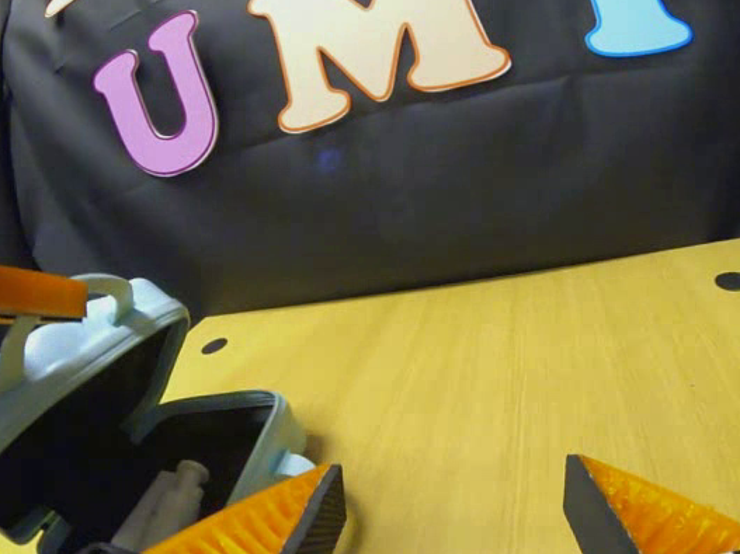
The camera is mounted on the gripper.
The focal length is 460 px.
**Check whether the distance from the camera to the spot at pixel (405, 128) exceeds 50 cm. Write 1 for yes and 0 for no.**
1

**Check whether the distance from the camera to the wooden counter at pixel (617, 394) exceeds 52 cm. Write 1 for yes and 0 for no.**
0

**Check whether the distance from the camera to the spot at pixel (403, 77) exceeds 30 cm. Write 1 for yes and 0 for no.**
1

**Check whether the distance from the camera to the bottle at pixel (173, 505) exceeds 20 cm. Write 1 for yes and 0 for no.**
1

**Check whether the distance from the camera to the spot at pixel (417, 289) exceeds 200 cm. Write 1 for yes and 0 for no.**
0

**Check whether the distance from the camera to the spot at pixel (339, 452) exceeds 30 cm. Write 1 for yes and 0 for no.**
1

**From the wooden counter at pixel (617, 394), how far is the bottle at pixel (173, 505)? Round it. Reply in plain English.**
Approximately 46 cm.

